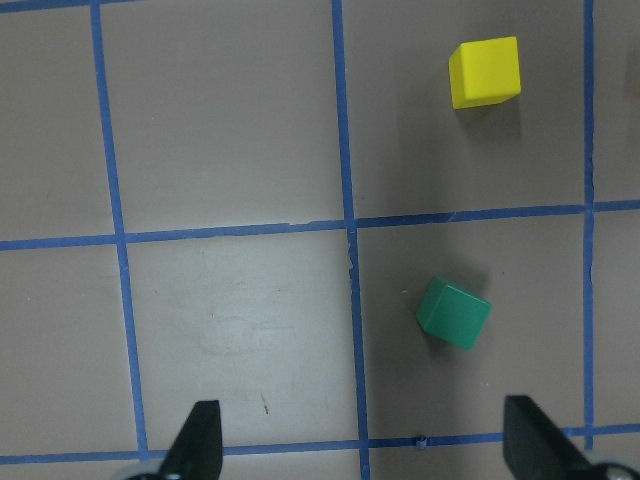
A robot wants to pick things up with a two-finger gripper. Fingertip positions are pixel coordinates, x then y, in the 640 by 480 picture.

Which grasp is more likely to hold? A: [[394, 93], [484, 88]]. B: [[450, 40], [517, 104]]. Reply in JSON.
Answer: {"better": "B", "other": "finger_hits_object"}

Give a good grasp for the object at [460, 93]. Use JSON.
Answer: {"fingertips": [[475, 33], [485, 120]]}

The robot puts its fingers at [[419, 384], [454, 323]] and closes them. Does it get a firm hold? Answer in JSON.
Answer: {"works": false, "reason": "finger_hits_object"}

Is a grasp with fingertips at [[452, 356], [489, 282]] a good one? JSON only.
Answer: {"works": true}

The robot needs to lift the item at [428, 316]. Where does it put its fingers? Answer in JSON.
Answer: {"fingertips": [[432, 349], [467, 268]]}

